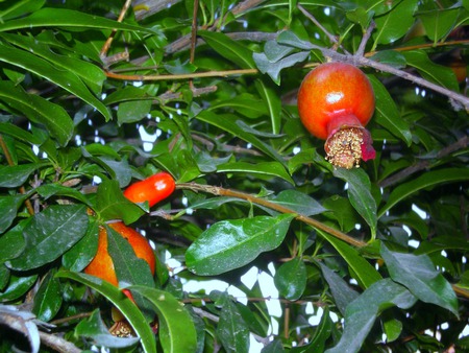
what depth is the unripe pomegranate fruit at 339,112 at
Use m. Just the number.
0.481

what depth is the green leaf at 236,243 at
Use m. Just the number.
0.449

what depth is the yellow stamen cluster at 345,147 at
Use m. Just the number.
0.512

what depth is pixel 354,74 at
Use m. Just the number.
0.476

